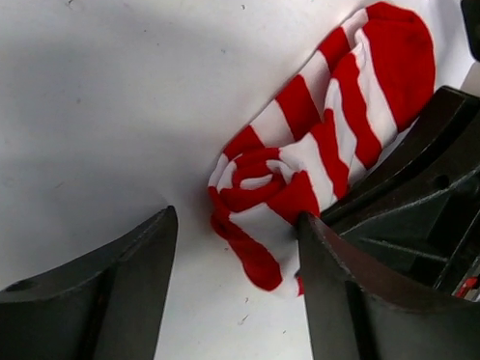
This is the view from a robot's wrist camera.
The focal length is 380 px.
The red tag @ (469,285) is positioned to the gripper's right.
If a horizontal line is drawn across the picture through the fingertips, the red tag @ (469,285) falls below it.
